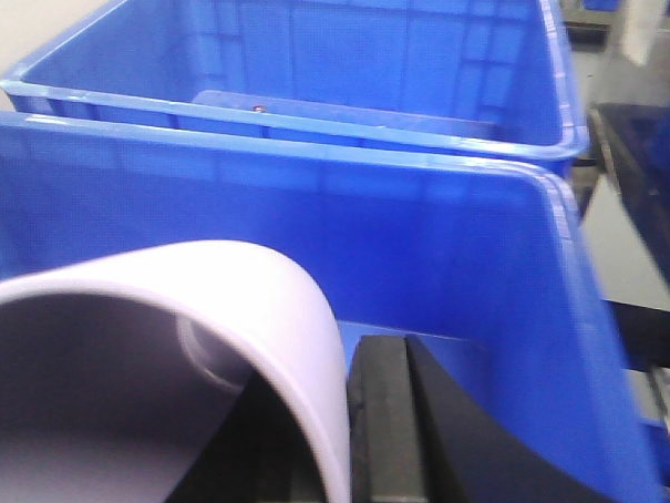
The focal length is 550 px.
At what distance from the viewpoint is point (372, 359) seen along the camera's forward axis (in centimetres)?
10.7

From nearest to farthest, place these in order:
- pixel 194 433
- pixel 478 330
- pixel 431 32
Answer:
pixel 194 433 < pixel 478 330 < pixel 431 32

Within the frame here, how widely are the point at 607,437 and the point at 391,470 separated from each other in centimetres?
16.3

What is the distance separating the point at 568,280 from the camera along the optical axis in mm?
269

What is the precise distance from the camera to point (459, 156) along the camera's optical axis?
1.121ft

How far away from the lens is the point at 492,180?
33.3cm

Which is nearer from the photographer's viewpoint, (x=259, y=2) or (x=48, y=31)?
(x=48, y=31)

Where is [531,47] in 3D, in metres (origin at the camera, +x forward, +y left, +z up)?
(0.552, -0.199, 0.208)

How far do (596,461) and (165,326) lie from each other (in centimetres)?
16.6

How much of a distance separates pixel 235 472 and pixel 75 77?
0.486m

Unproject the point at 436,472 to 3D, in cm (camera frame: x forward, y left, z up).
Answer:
(7.6, -1.4, -3.0)

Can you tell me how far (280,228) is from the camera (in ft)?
1.259

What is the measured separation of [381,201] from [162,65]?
15.05 inches

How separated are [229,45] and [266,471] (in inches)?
26.32

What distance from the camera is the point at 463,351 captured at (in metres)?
0.425

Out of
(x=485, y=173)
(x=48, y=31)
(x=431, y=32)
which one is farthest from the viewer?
(x=431, y=32)

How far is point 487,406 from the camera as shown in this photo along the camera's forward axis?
1.317 ft

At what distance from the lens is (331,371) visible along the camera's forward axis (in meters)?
0.101

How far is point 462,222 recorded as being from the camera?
1.165 ft

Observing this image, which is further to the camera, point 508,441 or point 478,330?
point 478,330

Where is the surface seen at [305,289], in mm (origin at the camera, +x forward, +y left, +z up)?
(123, 7, -9)

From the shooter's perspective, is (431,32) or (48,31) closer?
(48,31)

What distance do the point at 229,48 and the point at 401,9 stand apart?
0.217 meters
